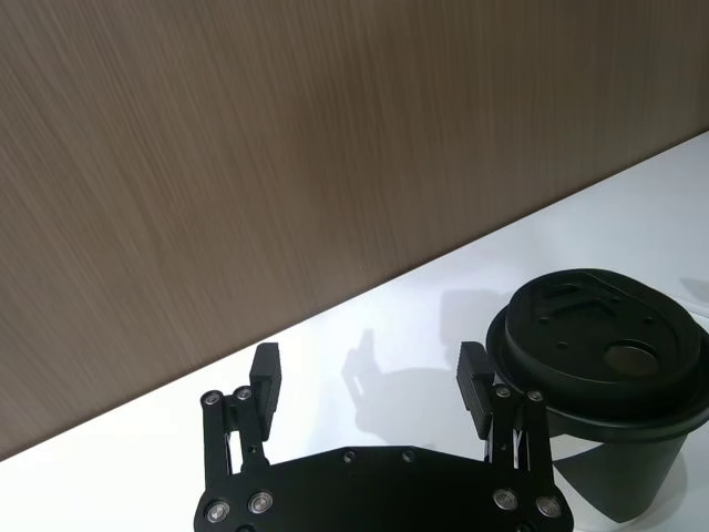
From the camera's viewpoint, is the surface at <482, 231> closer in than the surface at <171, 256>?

no

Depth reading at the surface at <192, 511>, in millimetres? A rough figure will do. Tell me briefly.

The camera depth at the surface at <192, 511> is 268 millimeters.

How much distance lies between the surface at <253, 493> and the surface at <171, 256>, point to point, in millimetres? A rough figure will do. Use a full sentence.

The actual distance between the surface at <253, 493> and the surface at <171, 256> is close to 264 millimeters.

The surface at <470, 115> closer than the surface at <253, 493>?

no

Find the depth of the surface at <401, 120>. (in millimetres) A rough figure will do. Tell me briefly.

The camera depth at the surface at <401, 120> is 382 millimeters.

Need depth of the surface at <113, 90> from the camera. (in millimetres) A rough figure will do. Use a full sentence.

The distance from the camera to the surface at <113, 90> is 282 millimeters.

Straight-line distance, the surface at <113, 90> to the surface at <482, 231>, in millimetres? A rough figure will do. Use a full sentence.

The Euclidean distance from the surface at <113, 90> to the surface at <482, 231> measures 366 millimeters.

